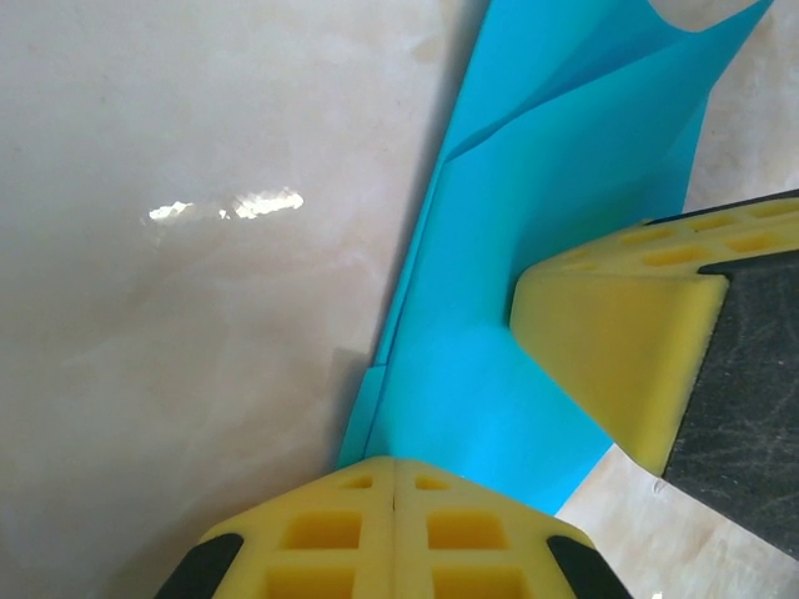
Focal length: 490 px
L/R offset to the thin turquoise-blue paper at [569, 146] from the tips?
(A) right 36 mm (B) left 36 mm

(A) right 36 mm

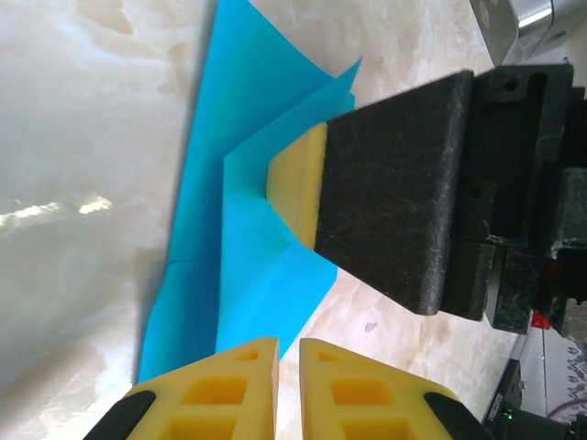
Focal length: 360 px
L/R offset to the thin turquoise-blue paper at [241, 281] from the tips in mm?

Left 19 mm

